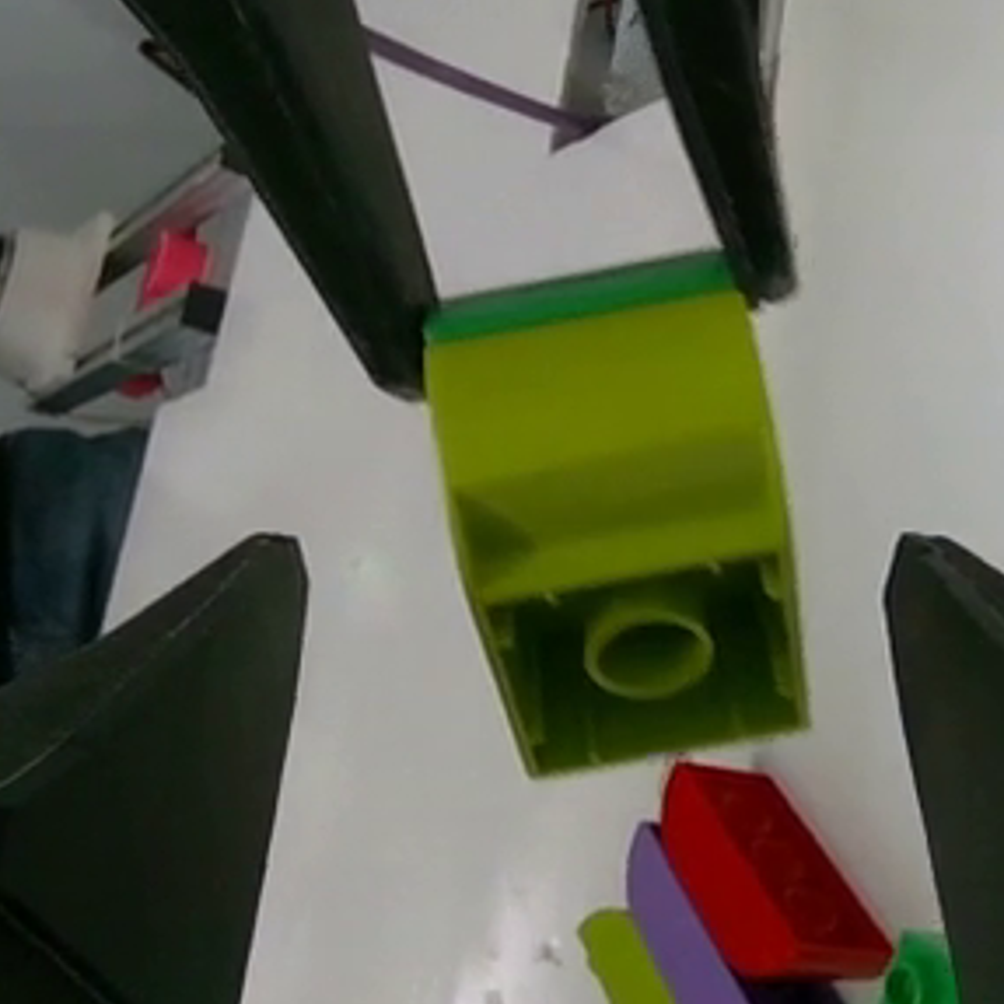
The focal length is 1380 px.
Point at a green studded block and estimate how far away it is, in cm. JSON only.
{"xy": [596, 404], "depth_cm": 12.9}
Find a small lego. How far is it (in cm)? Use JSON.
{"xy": [757, 876], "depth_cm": 31.4}
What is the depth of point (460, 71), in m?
0.650
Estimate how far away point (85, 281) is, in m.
1.083
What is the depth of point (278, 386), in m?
0.743
